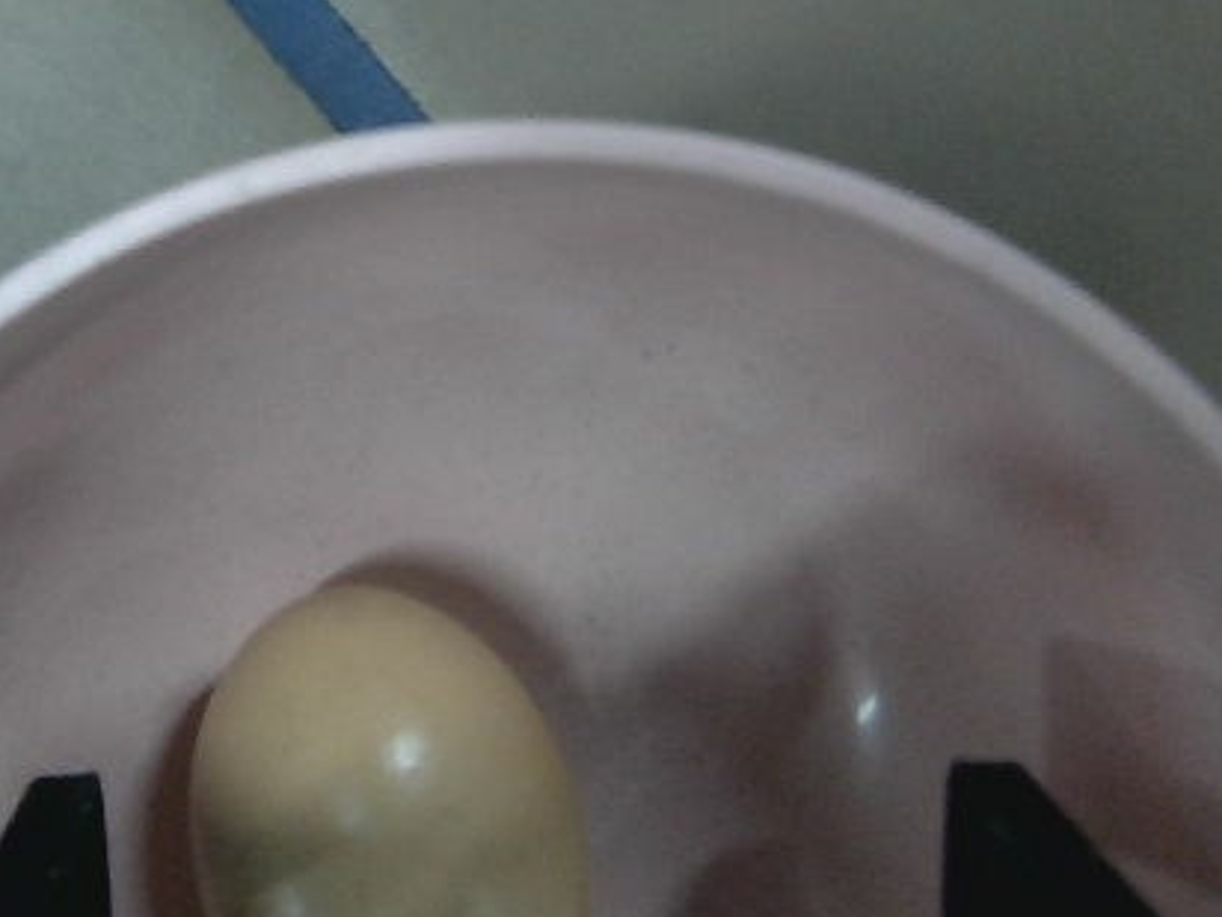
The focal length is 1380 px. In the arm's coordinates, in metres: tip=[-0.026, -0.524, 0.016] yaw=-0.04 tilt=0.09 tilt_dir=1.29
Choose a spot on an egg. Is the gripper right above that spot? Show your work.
Egg: at (387, 811)
Spot straight below the gripper: (515, 807)
Error right in the image ≈ -0.014 m
Error up in the image ≈ 0.006 m
Image right, in the arm's axes = (cos(yaw), sin(yaw)) = (cos(-0.04), sin(-0.04)) = (0.999, -0.040)
Image up, in the arm's axes = (-sin(yaw), cos(yaw)) = (0.040, 0.999)
Move = error right · image right + error up · image up = -0.014 · (0.999, -0.040) + 0.006 · (0.040, 0.999) = (-0.014, 0.007) m
Goal = tip + move = (-0.026, -0.524) + (-0.014, 0.007) = (-0.040, -0.517) m
Distance to move = √((-0.014)² + 0.007²) = 0.016 m
Lined up (within 0.02 m)? 0.016 < 0.02, so yes
